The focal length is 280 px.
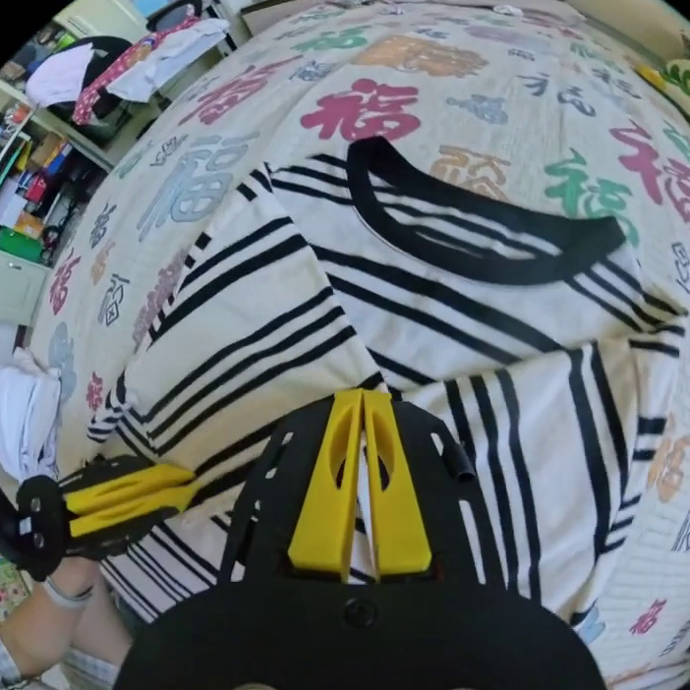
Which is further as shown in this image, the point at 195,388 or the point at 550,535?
the point at 195,388

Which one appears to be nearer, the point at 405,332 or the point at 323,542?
the point at 323,542

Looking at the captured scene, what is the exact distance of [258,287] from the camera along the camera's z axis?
20.1 centimetres

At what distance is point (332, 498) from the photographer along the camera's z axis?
0.218 feet

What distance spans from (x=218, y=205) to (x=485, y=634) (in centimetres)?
31.9

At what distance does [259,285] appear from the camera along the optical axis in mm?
201

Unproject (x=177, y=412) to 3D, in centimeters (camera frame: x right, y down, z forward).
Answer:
(-13.7, 4.8, 19.8)

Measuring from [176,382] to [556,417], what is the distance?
276 millimetres

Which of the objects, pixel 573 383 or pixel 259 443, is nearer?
pixel 573 383

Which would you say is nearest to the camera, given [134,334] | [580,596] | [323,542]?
[323,542]

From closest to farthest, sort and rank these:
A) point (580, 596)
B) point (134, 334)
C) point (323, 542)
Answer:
point (323, 542) → point (580, 596) → point (134, 334)

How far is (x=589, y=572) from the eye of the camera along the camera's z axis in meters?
0.098

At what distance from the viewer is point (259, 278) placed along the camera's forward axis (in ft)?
0.665

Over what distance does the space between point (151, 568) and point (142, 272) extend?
306 millimetres

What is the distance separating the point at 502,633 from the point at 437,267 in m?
0.179

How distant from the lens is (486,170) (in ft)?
0.613

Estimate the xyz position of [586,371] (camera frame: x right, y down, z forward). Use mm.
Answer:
(150, 9, 132)

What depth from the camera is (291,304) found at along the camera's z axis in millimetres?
191

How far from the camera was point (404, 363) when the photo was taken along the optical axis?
16.3cm

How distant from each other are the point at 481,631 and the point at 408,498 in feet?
0.127

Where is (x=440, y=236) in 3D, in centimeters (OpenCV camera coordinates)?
(6.2, -7.5, 17.4)

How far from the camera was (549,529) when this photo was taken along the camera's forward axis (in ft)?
0.380

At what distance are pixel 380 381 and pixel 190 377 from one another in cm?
14.9
